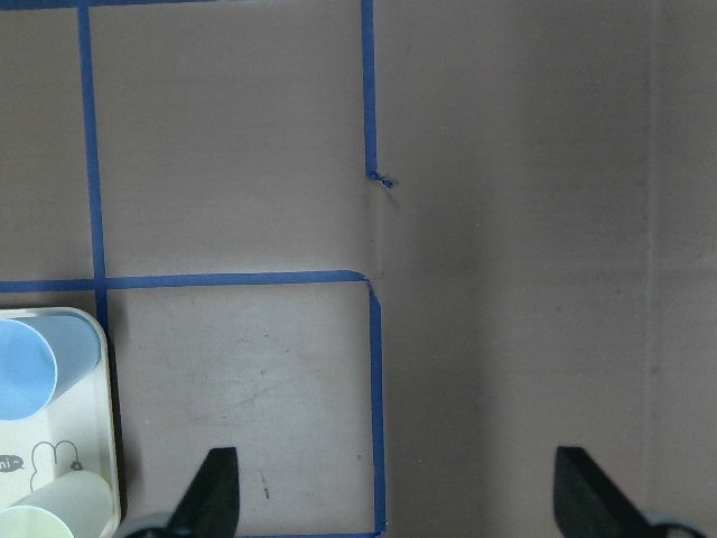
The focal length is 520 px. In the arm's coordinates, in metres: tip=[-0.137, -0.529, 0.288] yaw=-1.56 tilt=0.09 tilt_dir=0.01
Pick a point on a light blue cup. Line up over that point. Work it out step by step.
Light blue cup: at (34, 355)
Where the gripper would land: (378, 327)
Error right in the picture ≈ -0.297 m
Error up in the picture ≈ -0.016 m
Picture right, in the arm's axes = (cos(yaw), sin(yaw)) = (cos(-1.56), sin(-1.56)) = (0.011, -1.000)
Picture up, in the arm's axes = (-sin(yaw), cos(yaw)) = (1.000, 0.011)
Move = error right * picture right + error up * picture up = -0.297 * (0.011, -1.000) + (-0.016) * (1.000, 0.011) = (-0.019, 0.297) m
Goal = tip + move = (-0.137, -0.529) + (-0.019, 0.297) = (-0.156, -0.232) m
Distance to move = sqrt((-0.019)^2 + 0.297^2) = 0.298 m
Lined up already (within 0.02 m)? 0.298 >= 0.02, so no
